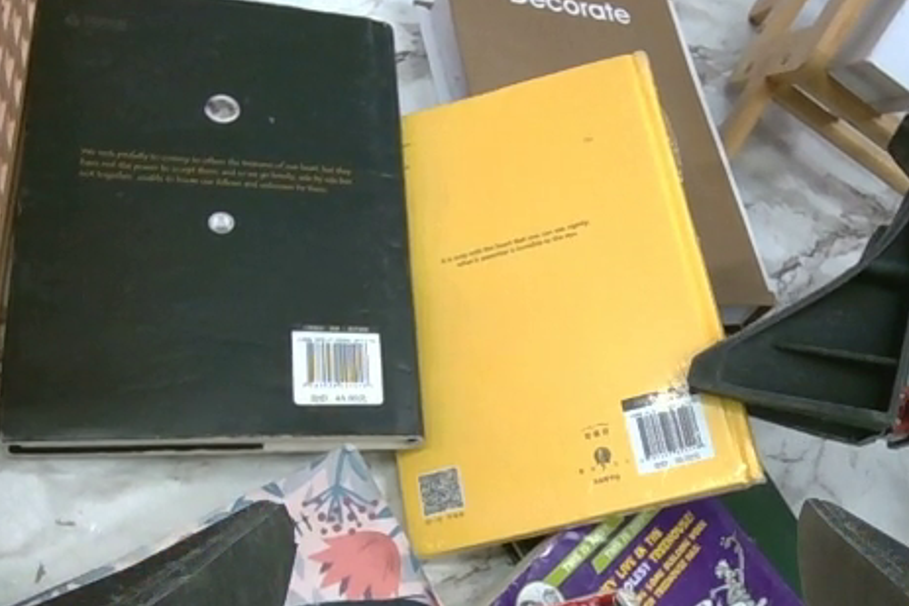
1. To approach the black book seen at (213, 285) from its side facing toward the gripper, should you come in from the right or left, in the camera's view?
right
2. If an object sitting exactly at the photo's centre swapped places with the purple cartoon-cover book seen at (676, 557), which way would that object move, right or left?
right
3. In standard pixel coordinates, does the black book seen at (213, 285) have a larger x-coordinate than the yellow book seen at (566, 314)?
no
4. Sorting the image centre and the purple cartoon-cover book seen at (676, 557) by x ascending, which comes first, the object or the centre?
the centre
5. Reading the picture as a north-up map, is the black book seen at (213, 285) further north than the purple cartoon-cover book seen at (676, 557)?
yes
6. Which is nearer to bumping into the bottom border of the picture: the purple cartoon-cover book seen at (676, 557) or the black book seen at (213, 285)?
the purple cartoon-cover book
